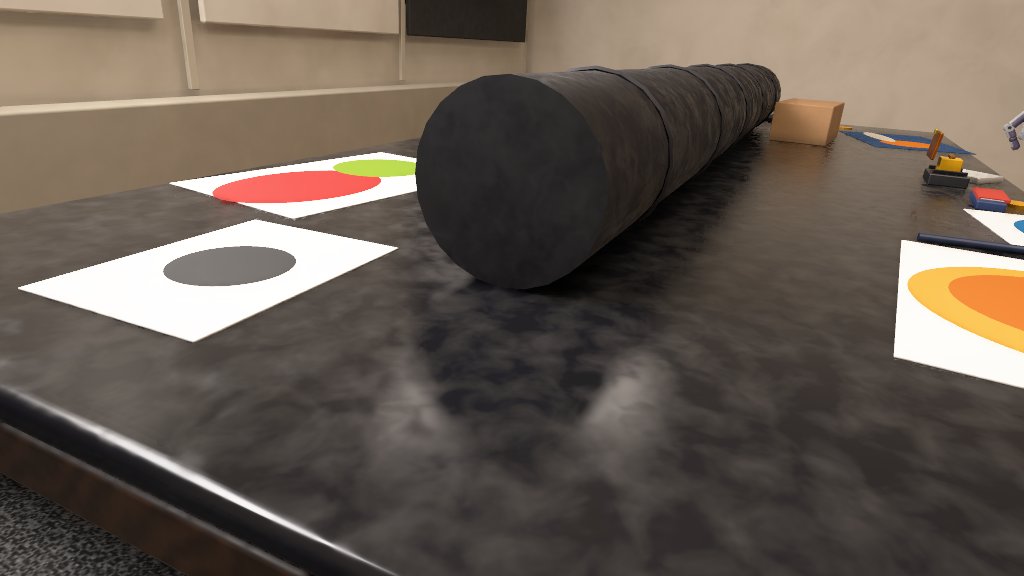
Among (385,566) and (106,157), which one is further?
(106,157)

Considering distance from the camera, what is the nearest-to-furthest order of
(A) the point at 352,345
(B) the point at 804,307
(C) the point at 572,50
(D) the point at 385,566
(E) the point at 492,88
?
(D) the point at 385,566 → (A) the point at 352,345 → (E) the point at 492,88 → (B) the point at 804,307 → (C) the point at 572,50

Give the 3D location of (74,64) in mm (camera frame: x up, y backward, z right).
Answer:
(771, -2162, -1509)

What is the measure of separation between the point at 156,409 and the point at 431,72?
3.880m

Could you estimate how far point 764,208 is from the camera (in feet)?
4.262

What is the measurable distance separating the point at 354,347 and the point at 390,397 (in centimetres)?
10.5

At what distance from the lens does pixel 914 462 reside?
49.4cm

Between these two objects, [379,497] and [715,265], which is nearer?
[379,497]

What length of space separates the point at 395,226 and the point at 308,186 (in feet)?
1.080

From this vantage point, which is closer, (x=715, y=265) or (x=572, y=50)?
(x=715, y=265)

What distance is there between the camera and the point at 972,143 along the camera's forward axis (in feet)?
13.523

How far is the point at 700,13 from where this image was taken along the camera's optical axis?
4595mm

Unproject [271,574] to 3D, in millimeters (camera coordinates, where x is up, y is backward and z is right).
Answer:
(-190, -416, -160)

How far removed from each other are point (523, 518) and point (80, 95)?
248.8 cm

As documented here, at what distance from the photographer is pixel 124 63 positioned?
2.313 meters

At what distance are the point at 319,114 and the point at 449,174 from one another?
2.340 meters

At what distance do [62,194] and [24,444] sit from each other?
5.897 feet

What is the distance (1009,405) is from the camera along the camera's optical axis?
58.5 centimetres

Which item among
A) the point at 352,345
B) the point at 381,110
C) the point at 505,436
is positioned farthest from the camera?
the point at 381,110

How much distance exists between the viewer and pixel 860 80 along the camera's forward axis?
4.288 m

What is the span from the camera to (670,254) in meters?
0.971

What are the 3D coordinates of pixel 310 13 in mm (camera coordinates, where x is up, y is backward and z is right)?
(1291, -2947, -947)

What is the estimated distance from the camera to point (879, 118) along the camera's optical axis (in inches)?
169.54
